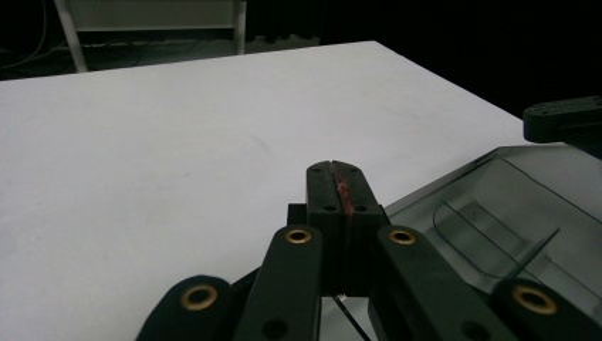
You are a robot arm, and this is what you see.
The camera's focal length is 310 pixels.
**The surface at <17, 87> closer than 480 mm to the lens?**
yes

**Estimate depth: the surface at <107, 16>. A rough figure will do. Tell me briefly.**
Roughly 1338 mm.

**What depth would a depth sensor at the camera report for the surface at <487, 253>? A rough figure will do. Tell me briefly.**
About 217 mm from the camera.

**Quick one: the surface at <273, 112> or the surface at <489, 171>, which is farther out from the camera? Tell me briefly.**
the surface at <273, 112>

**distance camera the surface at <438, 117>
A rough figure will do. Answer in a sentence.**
The depth is 360 mm.

